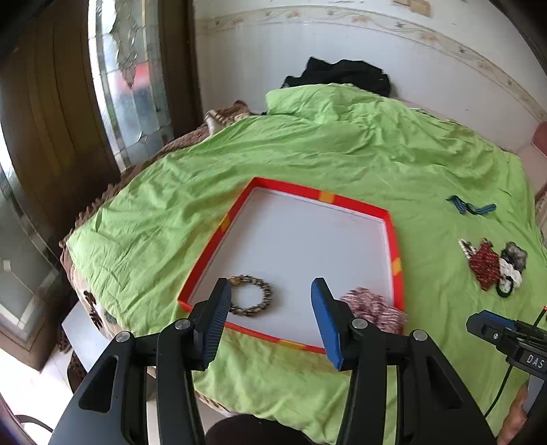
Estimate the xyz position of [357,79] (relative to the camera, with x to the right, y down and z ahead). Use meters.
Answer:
(0.318, -0.553, 0.584)

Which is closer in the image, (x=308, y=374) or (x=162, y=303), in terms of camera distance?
(x=308, y=374)

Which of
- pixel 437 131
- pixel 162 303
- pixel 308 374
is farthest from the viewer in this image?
pixel 437 131

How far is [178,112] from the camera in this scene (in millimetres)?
911

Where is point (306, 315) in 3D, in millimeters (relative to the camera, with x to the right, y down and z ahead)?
(41, 104, 234)

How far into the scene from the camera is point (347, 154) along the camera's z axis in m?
0.548

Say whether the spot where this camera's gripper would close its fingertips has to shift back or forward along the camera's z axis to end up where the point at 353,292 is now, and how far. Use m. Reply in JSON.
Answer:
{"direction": "forward", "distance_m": 0.098}

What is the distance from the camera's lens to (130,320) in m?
0.217

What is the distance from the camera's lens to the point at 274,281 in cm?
26.6

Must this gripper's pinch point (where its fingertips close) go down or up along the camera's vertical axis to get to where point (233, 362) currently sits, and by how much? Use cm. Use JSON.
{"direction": "down", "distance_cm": 10.9}

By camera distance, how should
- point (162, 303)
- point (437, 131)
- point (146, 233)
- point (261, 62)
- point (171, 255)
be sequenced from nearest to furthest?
1. point (162, 303)
2. point (171, 255)
3. point (146, 233)
4. point (437, 131)
5. point (261, 62)

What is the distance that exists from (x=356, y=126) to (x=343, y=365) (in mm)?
655

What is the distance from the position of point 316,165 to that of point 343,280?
30.9cm

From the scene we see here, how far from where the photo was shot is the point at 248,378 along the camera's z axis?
18.0cm

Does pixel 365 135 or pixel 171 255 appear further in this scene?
pixel 365 135

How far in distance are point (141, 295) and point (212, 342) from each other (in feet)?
0.740

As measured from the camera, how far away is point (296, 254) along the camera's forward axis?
0.978ft

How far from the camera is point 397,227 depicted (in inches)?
14.08

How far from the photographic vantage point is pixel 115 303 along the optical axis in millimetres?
233

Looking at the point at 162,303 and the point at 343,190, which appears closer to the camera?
the point at 162,303

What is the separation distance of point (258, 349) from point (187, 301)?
0.103 metres

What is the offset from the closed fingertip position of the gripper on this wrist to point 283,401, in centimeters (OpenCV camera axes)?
(1.3, 14.4, 3.4)

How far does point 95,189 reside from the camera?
2.089 ft

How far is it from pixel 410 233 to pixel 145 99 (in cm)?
110.1

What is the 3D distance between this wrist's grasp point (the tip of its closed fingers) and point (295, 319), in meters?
0.126

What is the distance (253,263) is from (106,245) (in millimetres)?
269

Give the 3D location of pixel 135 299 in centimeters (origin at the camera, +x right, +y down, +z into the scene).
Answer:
(-18.8, 9.7, 23.5)
